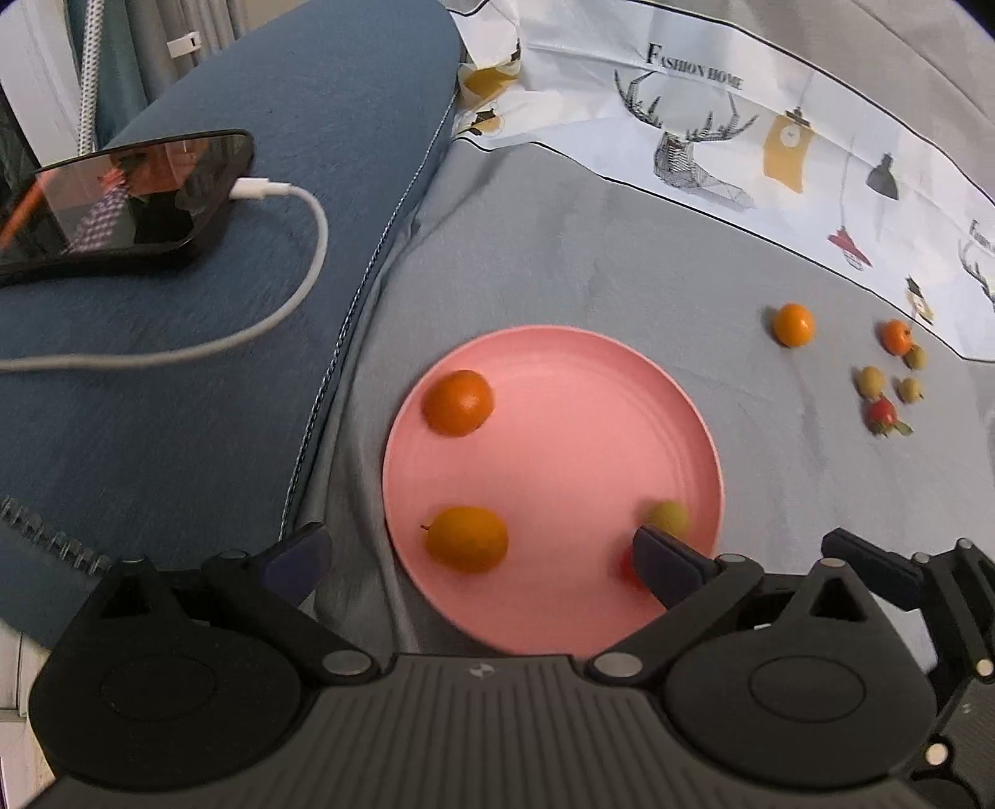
Let's figure out how wide the round orange fruit at 467,537 is. Give it in centimetres. Return JSON.
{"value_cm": 4.3}
Now find how far the round orange fruit at 467,537 is from the grey bedsheet at 516,234. Give it in centimetres. Return JSON.
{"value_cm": 24.5}
From where this photo was taken, how far away is the round orange fruit at 467,537? Give it in centimetres. Return JSON.
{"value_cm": 22.8}
Which is further off, the grey bedsheet at 516,234 or the charging phone? Return JSON.
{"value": "grey bedsheet"}
